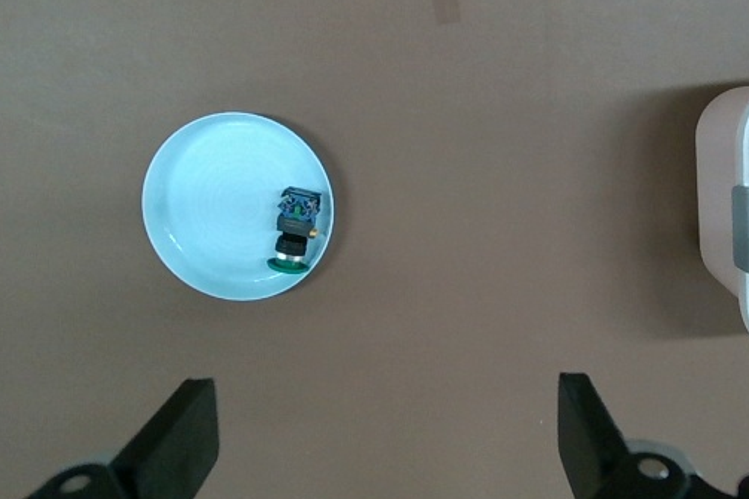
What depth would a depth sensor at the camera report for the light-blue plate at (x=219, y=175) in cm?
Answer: Approx. 56.4 centimeters
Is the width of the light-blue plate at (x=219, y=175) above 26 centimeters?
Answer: No
